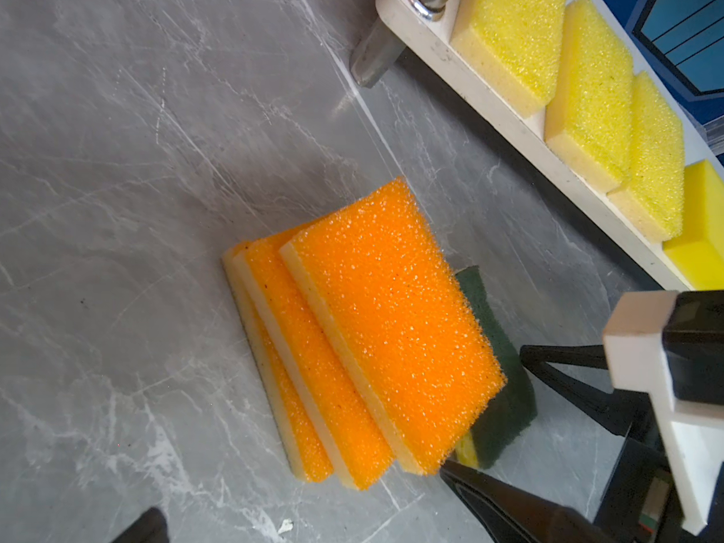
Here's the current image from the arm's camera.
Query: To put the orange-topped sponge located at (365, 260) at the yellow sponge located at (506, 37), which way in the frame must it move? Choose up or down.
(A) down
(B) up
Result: B
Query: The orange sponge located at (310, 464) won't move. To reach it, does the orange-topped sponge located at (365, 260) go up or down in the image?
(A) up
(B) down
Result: B
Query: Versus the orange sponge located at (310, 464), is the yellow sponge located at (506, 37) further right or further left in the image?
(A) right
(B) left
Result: A
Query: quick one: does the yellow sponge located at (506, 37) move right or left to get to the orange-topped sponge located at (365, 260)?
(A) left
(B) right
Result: A
